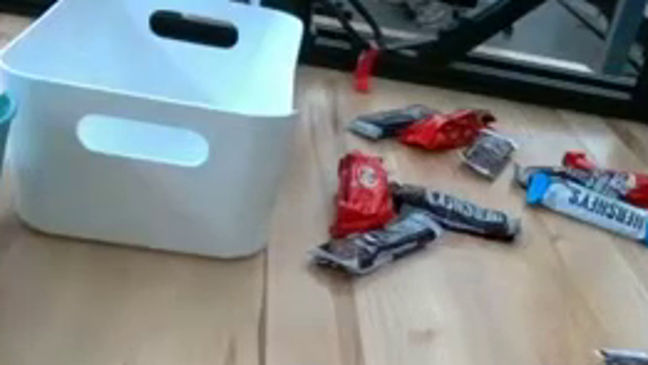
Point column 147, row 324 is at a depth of 35 centimetres.
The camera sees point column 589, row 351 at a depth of 39 centimetres.
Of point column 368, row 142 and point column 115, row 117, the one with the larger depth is point column 368, row 142.
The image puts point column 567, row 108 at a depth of 75 centimetres.
